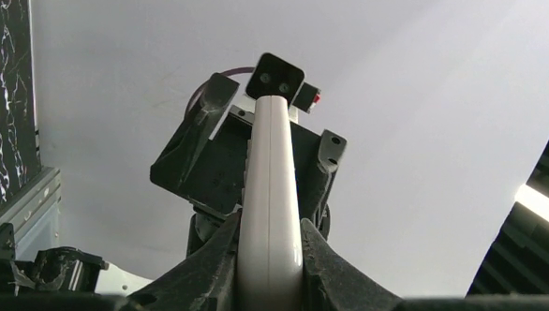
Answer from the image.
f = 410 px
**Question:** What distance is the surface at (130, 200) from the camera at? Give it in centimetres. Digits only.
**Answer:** 79.5

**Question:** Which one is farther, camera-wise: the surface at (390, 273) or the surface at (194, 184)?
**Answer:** surface at (390, 273)

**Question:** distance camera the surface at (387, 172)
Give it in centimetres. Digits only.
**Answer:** 81.6

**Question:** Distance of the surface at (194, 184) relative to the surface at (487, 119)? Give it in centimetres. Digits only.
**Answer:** 70.1

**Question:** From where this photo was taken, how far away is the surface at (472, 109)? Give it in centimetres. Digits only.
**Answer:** 77.8

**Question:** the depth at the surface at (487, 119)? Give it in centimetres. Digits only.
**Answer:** 78.8

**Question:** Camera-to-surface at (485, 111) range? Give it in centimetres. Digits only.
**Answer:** 78.1

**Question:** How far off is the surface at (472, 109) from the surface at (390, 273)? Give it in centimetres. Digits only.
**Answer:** 39.8

